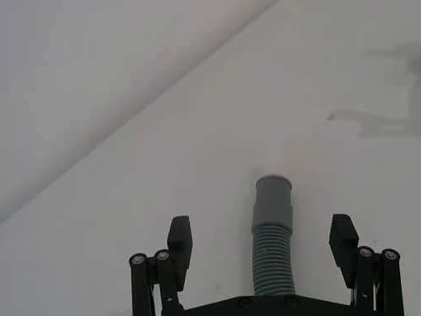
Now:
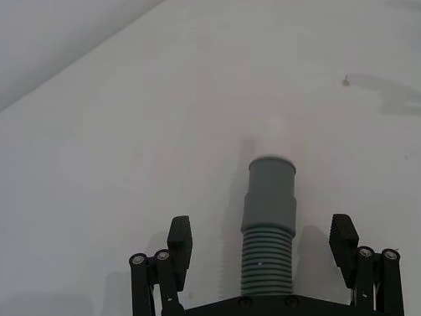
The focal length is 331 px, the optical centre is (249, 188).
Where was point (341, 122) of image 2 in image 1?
[328, 148]
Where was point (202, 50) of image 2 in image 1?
[217, 105]
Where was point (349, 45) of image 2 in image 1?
[332, 89]
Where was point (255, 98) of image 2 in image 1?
[260, 137]
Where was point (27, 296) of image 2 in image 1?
[95, 297]
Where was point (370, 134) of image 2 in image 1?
[351, 155]
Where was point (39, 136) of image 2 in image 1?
[98, 181]
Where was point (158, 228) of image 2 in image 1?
hidden
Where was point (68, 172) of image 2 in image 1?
[121, 205]
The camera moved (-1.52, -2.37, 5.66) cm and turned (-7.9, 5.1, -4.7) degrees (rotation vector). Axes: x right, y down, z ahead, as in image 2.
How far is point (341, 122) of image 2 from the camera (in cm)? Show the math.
Match in image 1: (328, 148)
Lens distortion: small
Without the rotation = (328, 148) rotated by (7.9, -5.1, 4.7) degrees = (304, 107)
Disparity in x = 304 - 341 = -37 px
Pixels from centre = 304 - 249 = 55 px
Depth = (focal length * move right - pixels from centre * move ahead) / disparity = (331 * (-1.52) - 55 * 5.66) / (-37) = (-503.12 - 311.3) / (-37) = -814.42 / (-37) = 22.0 cm
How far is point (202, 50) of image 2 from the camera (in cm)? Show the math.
Match in image 1: (217, 105)
Lens distortion: small
Without the rotation = (217, 105) rotated by (7.9, -5.1, 4.7) degrees = (194, 49)
Disparity in x = 194 - 202 = -8 px, too small to triangulate
Depth by eye ~ 27.2 cm
